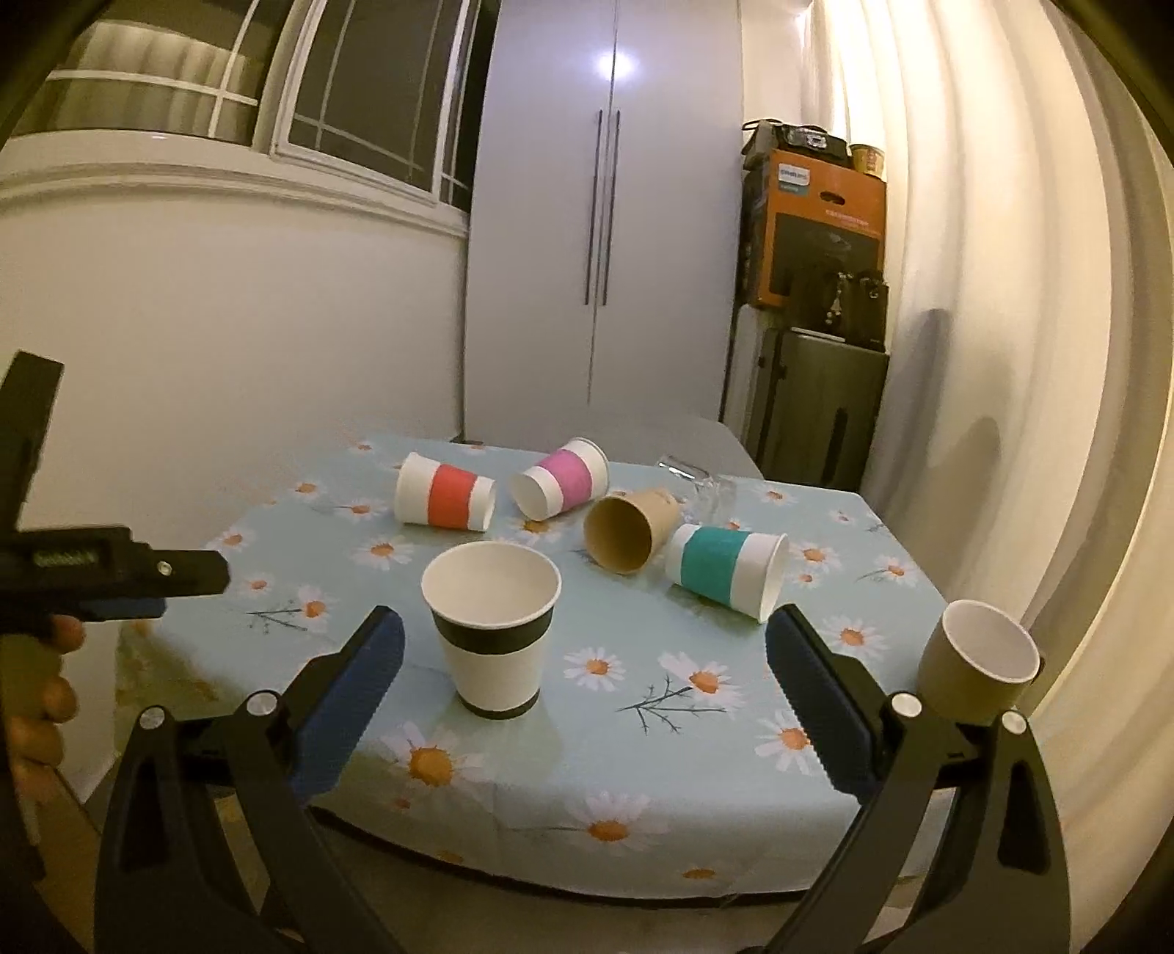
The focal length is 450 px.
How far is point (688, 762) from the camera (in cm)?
21.9
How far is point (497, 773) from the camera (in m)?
0.21
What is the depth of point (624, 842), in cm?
19.4
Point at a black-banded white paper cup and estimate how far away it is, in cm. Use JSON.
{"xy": [493, 627], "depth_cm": 19.9}
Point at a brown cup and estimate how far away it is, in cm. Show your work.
Position in the image: (630, 529)
Edges: (602, 497), (658, 553)
Apparent span = sqrt((658 - 602)^2 + (553 - 497)^2) = 79 px
Physical span: about 6.9 cm
Distance = focal length * physical span / apparent span = 450 * 6.9 / 79 = 39.3 cm
